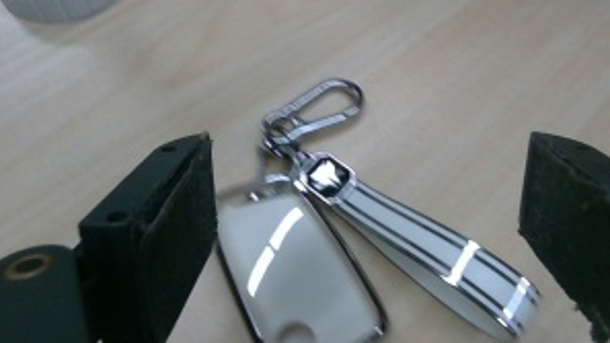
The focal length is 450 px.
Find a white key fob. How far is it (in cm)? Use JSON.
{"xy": [315, 317], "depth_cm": 13.8}
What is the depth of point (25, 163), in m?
0.169
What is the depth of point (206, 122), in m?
0.184
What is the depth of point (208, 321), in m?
0.145
